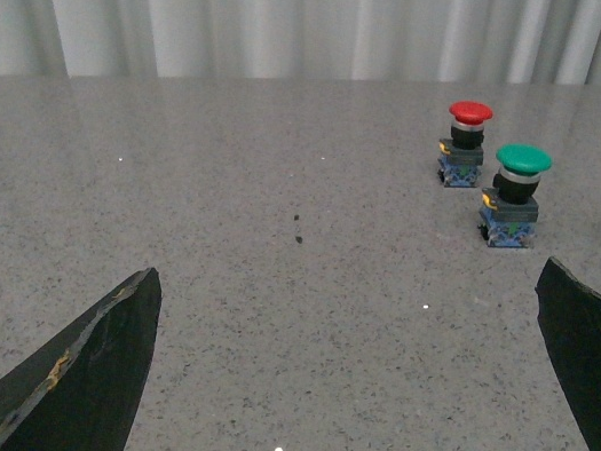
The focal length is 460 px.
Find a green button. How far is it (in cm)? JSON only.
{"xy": [524, 159], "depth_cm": 32.5}
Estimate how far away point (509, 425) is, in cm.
22.8
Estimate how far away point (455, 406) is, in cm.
23.7
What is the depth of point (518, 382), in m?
0.249
